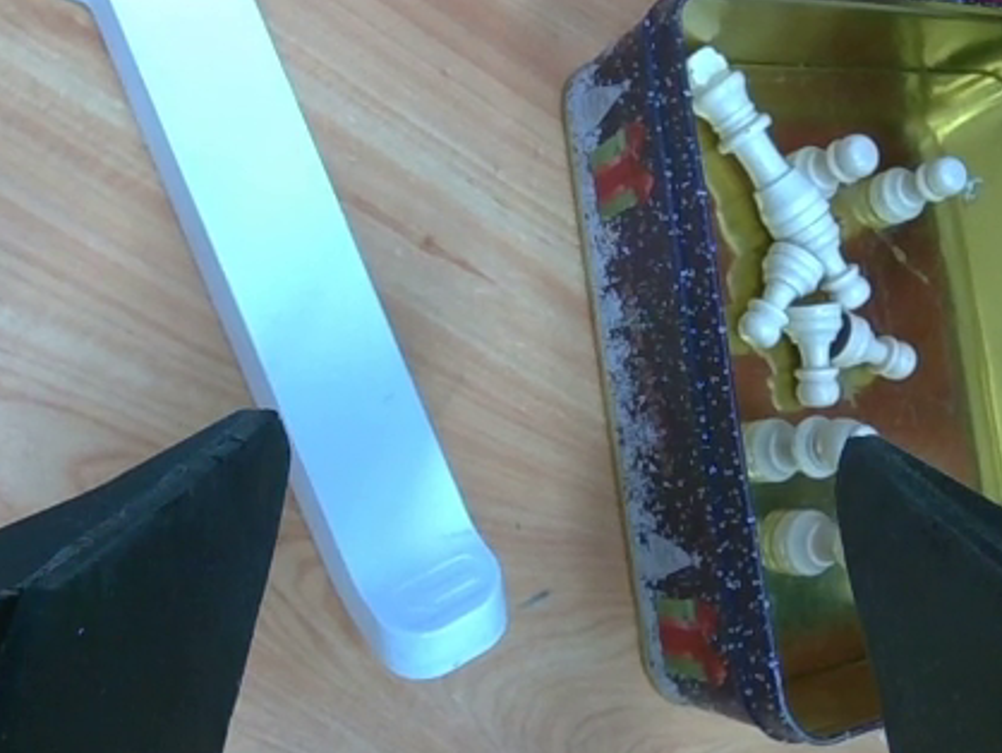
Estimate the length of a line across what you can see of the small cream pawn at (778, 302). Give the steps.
Actual size ≈ 2.9 cm
Edge pixels: (760, 349), (800, 249)
Apparent size = √((800 − 760)² + (349 − 249)²) = 108 px
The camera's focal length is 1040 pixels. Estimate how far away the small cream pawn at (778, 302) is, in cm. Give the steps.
Depth = focal length × actual size ÷ apparent size = 1040 × 2.9 ÷ 108 = 27.9 cm
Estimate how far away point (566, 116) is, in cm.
27.2
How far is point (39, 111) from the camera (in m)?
0.221
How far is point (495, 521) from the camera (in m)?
0.249
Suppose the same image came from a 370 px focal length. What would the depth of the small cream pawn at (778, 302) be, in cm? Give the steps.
Depth = focal length × actual size ÷ apparent size = 370 × 2.9 ÷ 108 = 9.9 cm
